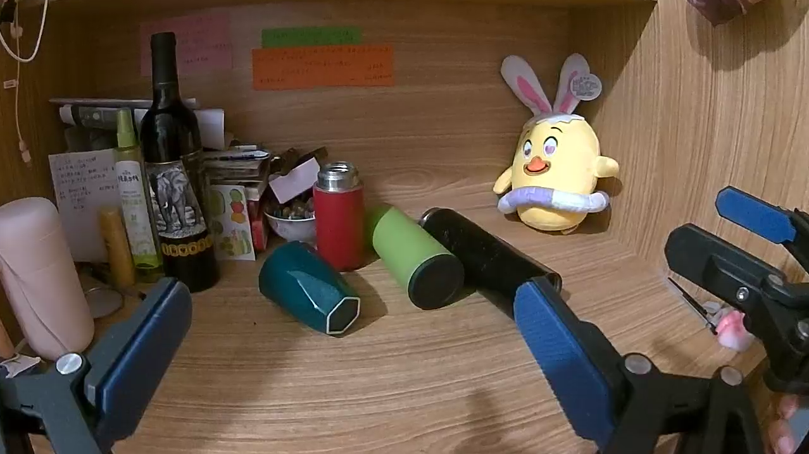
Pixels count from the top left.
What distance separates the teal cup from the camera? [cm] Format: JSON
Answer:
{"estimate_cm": 34.9}
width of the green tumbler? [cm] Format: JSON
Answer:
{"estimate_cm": 6.1}
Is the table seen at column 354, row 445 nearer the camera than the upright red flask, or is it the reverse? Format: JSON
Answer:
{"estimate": "table"}
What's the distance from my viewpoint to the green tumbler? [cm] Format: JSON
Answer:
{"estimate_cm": 37.5}
